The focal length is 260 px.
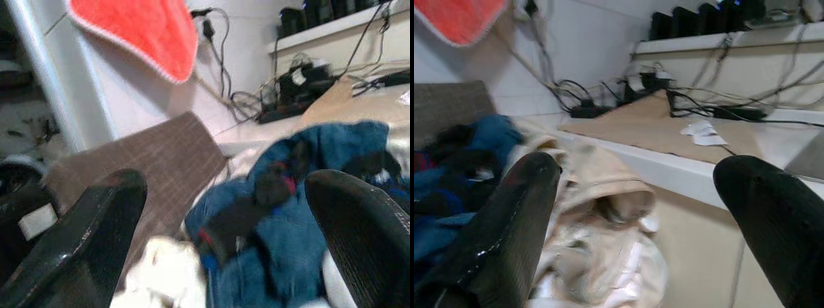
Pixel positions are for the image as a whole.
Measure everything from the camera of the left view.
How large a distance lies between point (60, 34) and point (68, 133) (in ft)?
0.804

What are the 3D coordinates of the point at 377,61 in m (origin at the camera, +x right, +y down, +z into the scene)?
(0.657, -0.350, 0.993)

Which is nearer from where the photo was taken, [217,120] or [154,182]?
[154,182]

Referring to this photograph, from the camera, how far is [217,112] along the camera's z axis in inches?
34.96

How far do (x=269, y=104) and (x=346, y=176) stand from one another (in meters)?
0.920

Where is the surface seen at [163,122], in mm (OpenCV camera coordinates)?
(-88, -62, 534)

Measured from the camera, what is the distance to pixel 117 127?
1.943 ft

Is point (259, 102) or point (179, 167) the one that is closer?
point (179, 167)

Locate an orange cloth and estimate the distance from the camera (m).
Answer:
(144, 32), 0.554 m

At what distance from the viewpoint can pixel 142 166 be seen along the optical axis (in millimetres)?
458

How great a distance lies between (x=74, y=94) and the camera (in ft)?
2.057

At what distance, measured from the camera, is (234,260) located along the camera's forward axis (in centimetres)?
28.0

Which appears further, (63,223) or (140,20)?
(140,20)

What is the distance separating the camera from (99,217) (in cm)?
6.5

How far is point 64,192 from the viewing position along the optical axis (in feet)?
1.282

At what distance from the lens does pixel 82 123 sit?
66.3 centimetres

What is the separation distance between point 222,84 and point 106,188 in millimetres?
906

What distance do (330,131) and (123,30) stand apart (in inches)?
17.17
